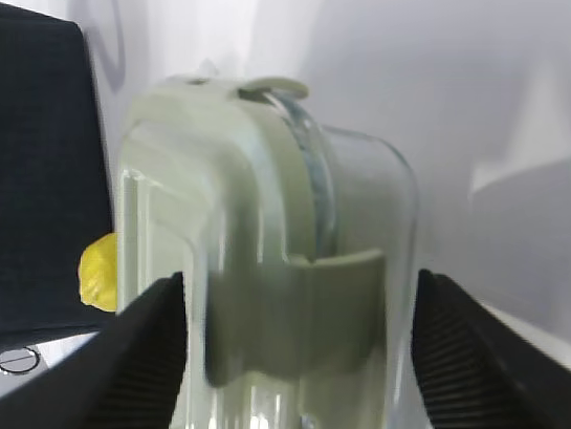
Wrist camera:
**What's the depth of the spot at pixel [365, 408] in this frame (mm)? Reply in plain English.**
It's about 120 mm away.

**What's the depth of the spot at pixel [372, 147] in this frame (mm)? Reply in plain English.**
It's about 153 mm away.

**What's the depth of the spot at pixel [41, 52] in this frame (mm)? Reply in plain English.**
It's about 373 mm away.

